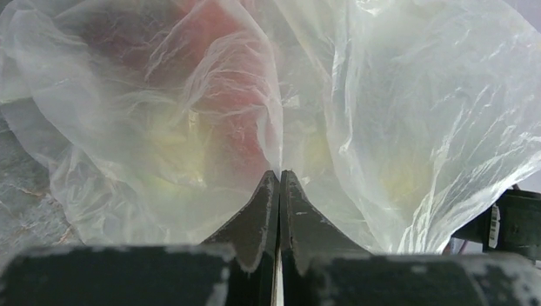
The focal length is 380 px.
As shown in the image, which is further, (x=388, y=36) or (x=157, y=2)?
(x=157, y=2)

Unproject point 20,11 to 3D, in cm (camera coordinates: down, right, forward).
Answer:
(-7.2, -12.7, 19.2)

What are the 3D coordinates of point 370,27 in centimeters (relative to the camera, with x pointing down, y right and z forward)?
(-6.5, 5.2, 19.0)

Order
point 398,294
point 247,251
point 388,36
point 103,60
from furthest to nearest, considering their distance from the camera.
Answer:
1. point 103,60
2. point 388,36
3. point 247,251
4. point 398,294

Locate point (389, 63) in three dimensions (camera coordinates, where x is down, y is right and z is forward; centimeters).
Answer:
(-4.6, 6.1, 18.8)

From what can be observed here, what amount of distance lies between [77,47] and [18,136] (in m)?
0.055

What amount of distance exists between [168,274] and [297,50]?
0.570 ft

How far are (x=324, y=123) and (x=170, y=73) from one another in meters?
0.092

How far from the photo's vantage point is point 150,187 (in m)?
0.208

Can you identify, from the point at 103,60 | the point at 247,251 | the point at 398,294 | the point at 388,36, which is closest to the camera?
the point at 398,294

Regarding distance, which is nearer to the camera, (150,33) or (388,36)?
(388,36)

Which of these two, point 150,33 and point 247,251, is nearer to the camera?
point 247,251

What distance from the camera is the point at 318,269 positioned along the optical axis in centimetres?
3.5

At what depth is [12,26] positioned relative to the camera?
0.624ft

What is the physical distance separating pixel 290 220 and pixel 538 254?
435mm

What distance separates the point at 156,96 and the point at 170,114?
0.014 metres

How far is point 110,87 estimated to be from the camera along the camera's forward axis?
0.687 ft

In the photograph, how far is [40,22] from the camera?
19.6 cm

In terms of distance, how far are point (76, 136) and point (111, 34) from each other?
0.060m

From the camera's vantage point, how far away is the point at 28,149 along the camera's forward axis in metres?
0.199

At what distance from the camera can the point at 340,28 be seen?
0.624ft

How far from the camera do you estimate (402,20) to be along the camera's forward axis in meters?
0.189

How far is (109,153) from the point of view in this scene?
20.8 centimetres
